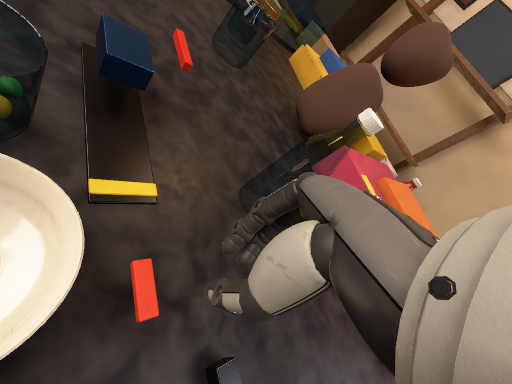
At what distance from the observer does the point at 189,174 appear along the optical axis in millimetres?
395

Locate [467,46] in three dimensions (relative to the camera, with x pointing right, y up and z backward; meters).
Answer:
(1.778, 1.223, -1.971)

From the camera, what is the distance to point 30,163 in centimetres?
25.3

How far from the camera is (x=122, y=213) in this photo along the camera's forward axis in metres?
0.293

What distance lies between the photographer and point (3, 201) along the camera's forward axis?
0.211 metres

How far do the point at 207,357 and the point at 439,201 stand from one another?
8.107 feet

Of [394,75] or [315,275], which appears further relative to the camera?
[394,75]

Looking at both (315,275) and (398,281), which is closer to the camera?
(398,281)

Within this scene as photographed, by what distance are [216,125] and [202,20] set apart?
0.429 metres

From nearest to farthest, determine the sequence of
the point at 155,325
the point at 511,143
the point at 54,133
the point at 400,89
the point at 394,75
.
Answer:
the point at 155,325, the point at 54,133, the point at 394,75, the point at 511,143, the point at 400,89

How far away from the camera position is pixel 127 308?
251 mm

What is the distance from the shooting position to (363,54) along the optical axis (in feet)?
8.588

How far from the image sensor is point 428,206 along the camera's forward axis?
213.6cm

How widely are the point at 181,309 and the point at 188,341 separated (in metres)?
0.036

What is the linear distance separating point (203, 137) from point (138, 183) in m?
0.183

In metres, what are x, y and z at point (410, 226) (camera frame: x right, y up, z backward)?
(0.042, -0.009, -0.064)

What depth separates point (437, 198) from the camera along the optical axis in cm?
209.3

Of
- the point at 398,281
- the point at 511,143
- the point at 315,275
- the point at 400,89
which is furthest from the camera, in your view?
the point at 400,89

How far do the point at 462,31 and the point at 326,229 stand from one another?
2.936 metres

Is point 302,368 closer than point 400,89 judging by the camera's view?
Yes

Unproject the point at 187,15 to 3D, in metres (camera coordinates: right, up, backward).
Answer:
(-0.192, 0.494, -0.657)

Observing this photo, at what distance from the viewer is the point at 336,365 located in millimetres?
418

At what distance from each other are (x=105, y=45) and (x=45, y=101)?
0.103 m
